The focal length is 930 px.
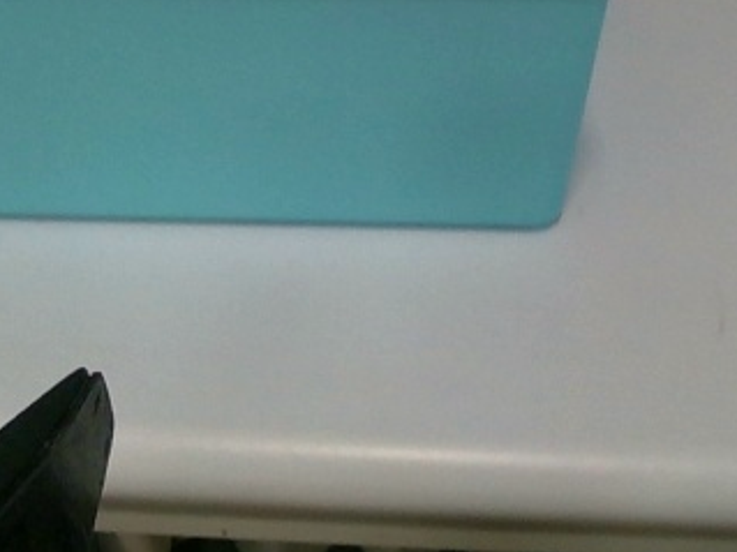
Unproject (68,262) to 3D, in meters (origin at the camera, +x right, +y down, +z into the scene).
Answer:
(-0.107, -0.005, 0.333)

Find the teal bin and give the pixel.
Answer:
(243, 56)

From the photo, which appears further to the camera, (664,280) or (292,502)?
(664,280)

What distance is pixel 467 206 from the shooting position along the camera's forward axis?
338mm

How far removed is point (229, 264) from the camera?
32.9cm

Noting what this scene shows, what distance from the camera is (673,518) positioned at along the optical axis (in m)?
0.255

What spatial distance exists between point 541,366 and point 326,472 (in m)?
0.075

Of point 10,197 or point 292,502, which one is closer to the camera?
point 292,502

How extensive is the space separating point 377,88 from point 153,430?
129mm

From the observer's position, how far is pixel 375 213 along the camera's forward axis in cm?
34.1

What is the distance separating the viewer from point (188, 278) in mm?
324

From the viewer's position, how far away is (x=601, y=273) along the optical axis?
326mm

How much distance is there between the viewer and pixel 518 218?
0.341 metres

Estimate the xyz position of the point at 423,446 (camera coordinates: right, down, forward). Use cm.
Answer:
(1.6, 4.7, 26.4)

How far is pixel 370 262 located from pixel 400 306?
2.5 centimetres

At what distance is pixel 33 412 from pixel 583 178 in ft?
1.049

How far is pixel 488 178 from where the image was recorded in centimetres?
32.9
